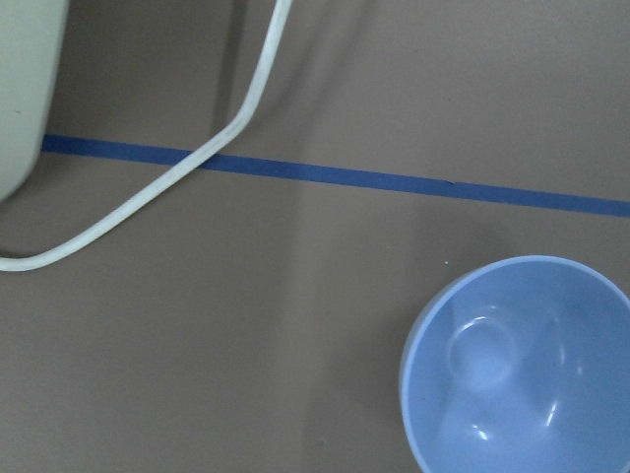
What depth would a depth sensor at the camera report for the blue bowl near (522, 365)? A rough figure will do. 27 cm.
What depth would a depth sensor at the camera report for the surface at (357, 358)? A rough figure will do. 28 cm.
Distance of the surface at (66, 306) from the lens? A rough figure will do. 26 cm.
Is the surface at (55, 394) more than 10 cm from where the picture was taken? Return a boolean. True
